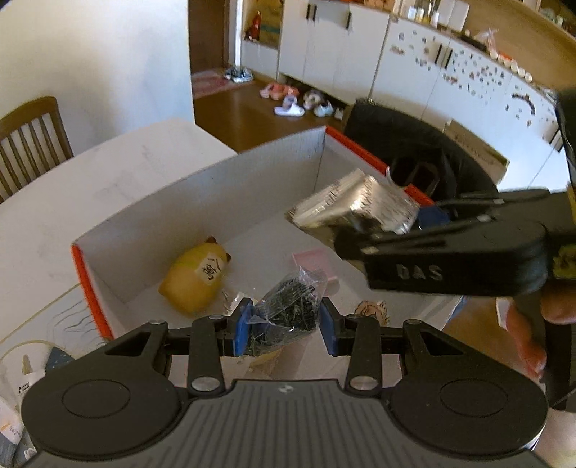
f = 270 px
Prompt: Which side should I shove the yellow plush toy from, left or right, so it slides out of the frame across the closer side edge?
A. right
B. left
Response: A.

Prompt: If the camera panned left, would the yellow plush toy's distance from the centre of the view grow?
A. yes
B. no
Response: B.

